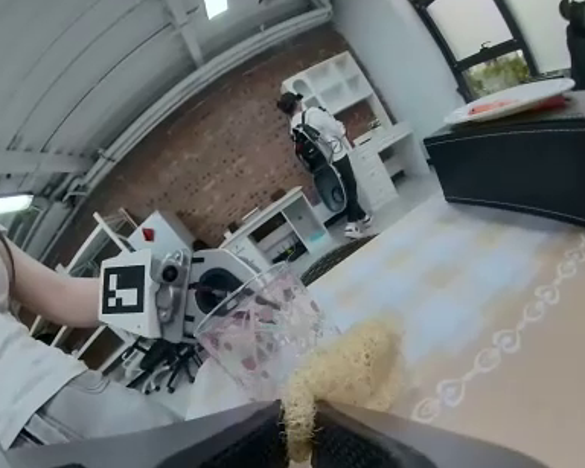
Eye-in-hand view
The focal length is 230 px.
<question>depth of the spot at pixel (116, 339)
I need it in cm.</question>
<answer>262 cm</answer>
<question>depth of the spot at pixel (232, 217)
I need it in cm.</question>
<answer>318 cm</answer>
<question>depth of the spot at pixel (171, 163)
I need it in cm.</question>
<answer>295 cm</answer>
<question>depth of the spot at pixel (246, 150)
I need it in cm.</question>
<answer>308 cm</answer>
